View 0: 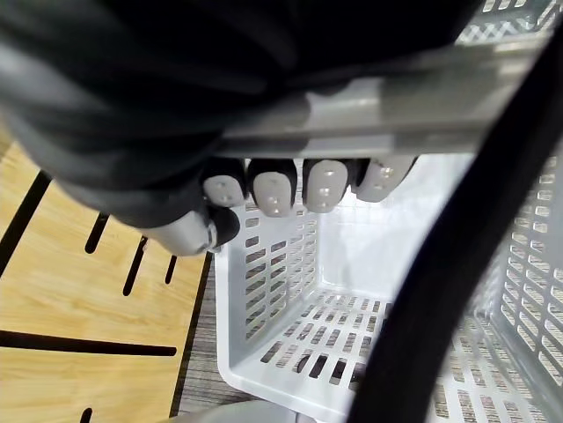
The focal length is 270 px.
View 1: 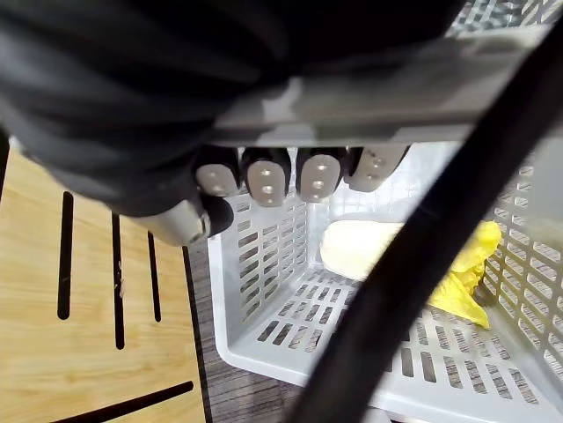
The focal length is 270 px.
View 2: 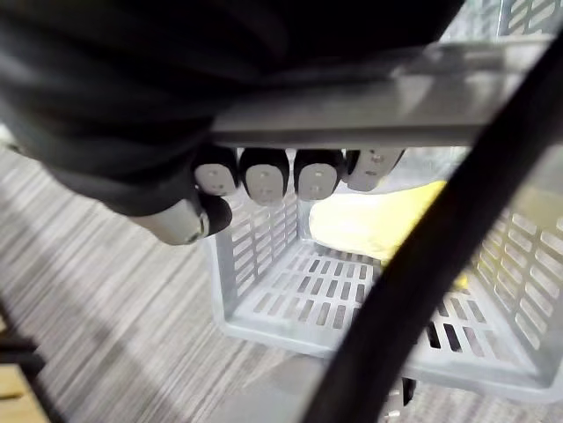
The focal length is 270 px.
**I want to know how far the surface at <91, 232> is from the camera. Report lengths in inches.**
35.3 inches

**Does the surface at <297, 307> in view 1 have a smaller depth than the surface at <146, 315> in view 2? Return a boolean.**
true

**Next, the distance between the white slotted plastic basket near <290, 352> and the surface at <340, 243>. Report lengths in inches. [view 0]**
6.5 inches

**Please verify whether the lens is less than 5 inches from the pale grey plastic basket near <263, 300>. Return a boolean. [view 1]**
false

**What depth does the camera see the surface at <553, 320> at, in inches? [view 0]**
8.2 inches

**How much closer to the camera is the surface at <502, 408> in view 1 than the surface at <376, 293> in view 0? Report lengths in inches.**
6.6 inches

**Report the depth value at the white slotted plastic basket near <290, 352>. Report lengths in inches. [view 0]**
10.1 inches

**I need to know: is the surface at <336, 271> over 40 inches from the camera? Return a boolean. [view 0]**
false

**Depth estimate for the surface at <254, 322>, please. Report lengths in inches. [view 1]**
10.9 inches

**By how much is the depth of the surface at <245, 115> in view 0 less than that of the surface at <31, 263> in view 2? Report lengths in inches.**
32.6 inches

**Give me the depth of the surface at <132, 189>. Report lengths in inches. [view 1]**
2.6 inches

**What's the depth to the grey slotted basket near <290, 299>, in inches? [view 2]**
10.5 inches

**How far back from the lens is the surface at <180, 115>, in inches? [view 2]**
2.3 inches

